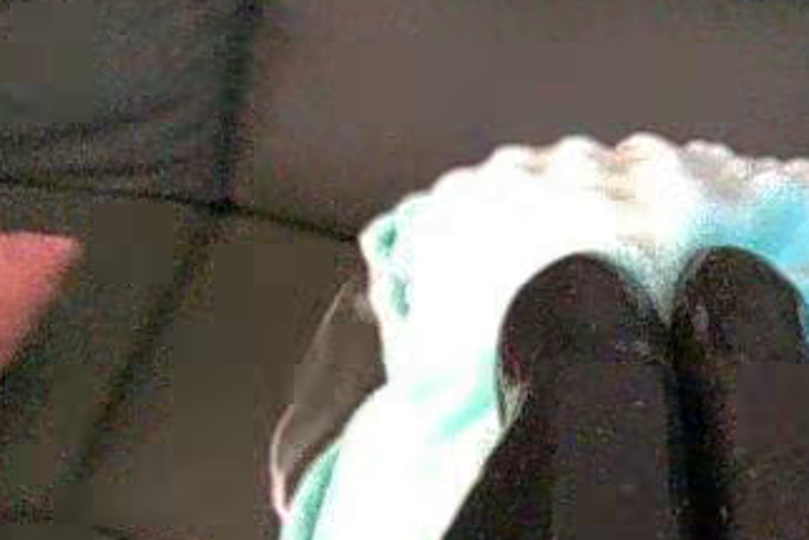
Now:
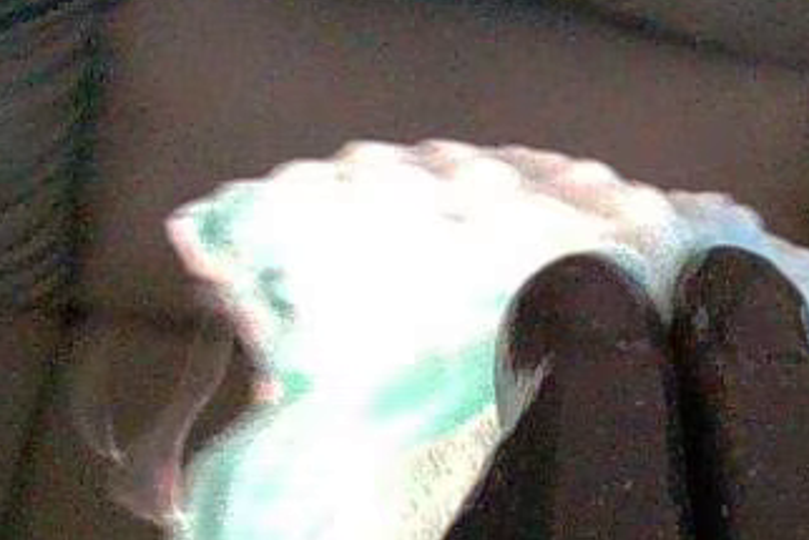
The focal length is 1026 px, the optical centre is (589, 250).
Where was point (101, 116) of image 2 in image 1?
[256, 34]
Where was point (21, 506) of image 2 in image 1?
[148, 354]
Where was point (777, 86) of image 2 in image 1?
out of view
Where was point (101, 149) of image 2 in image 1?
[254, 63]
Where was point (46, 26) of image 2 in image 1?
out of view
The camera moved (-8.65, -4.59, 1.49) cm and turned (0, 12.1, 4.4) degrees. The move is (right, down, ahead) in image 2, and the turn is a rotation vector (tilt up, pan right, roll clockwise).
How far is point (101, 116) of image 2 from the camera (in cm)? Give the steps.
Match in image 1: (256, 34)
Lens distortion: small
Without the rotation = (256, 34) rotated by (0, -12.1, -4.4) degrees = (-23, 50)
Shift in x = -23 - 101 = -124 px
Pixels from centre = -23 - 589 = -612 px
Depth = (focal length * move right - pixels from centre * move ahead) / shift = (1026 * (-8.65) - (-612) * 1.49) / (-124) = (-8874.9 - (-911.88)) / (-124) = -7963.02 / (-124) = 64.2 cm
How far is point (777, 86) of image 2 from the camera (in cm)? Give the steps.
Match in image 1: out of view, so can't triangulate
Depth ~ 79.7 cm
